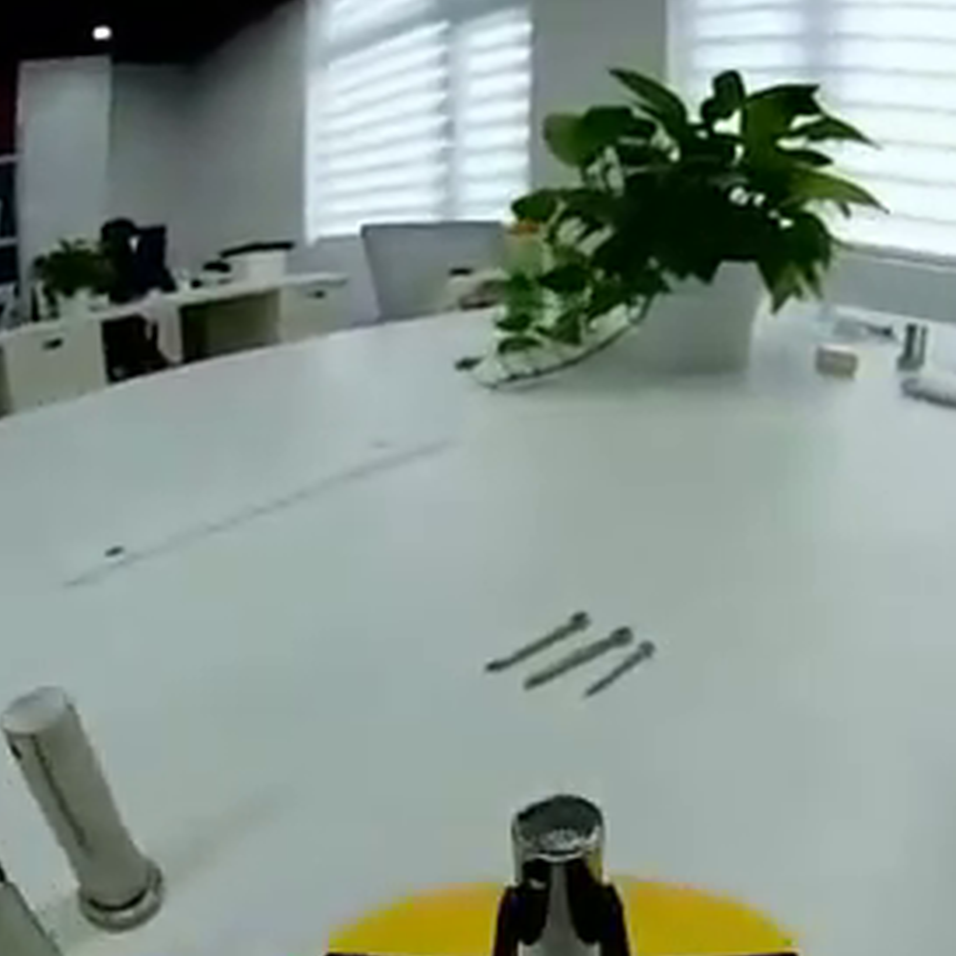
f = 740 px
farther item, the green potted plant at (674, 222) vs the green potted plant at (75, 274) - the green potted plant at (75, 274)
